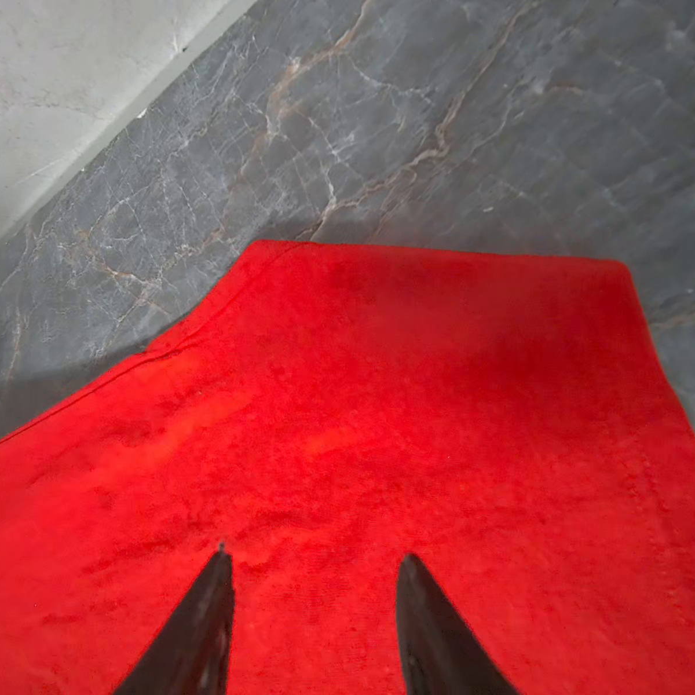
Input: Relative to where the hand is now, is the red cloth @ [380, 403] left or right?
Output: right
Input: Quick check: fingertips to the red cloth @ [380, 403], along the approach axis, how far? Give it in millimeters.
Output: 71
